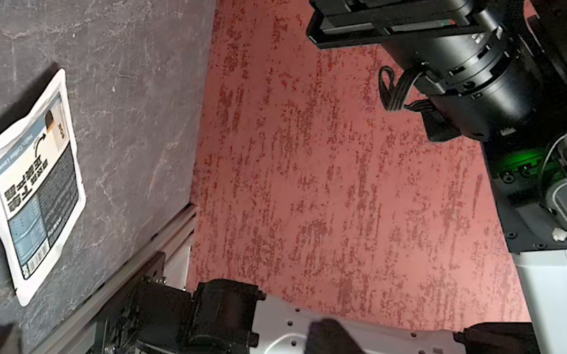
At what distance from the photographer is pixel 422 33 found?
0.239 metres

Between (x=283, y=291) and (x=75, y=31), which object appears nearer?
(x=75, y=31)

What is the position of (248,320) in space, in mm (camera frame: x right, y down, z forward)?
(-42, 135, 529)

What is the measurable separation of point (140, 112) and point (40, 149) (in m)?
0.215

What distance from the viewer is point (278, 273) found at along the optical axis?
88.6cm

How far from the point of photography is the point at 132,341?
0.537 m

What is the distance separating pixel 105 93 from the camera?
391mm

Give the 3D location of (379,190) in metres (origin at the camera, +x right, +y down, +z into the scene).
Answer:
(0.146, 0.012, 0.855)

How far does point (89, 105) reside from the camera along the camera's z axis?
36.3 centimetres

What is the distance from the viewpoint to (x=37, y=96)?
28.0 centimetres

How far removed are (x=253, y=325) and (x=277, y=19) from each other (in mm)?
491

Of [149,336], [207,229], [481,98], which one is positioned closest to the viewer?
[481,98]

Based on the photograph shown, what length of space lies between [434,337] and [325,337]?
0.464 m

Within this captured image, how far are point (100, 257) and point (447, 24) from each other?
14.36 inches

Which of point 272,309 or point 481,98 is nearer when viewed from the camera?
point 481,98

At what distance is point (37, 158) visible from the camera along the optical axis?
278 mm

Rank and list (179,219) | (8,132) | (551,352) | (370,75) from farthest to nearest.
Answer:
(370,75)
(179,219)
(551,352)
(8,132)

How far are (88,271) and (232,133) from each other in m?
0.456

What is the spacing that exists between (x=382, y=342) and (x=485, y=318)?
42.2 centimetres

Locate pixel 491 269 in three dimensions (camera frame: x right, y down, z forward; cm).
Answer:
(30.1, 11.9, 86.5)

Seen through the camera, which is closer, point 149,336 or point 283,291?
point 149,336

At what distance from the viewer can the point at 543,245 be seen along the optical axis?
13.78 inches

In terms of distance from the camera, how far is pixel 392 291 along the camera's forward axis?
88.0 cm
